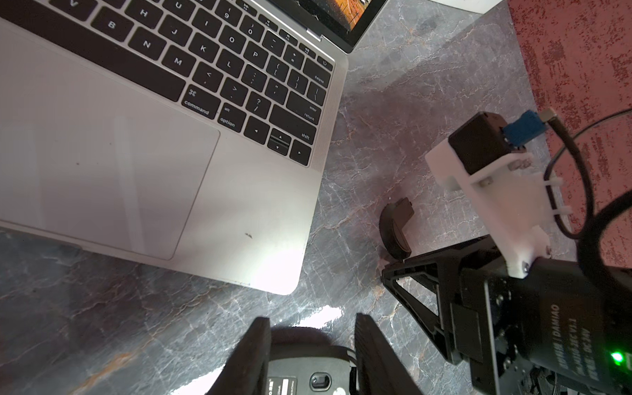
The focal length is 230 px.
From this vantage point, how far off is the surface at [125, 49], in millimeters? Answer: 142mm
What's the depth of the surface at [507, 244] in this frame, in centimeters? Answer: 13.5cm
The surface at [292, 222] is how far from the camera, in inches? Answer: 7.1in
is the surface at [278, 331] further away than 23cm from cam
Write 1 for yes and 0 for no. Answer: 0
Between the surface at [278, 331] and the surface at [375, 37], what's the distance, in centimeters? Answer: 30.1cm
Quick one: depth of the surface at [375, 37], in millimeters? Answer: 273mm
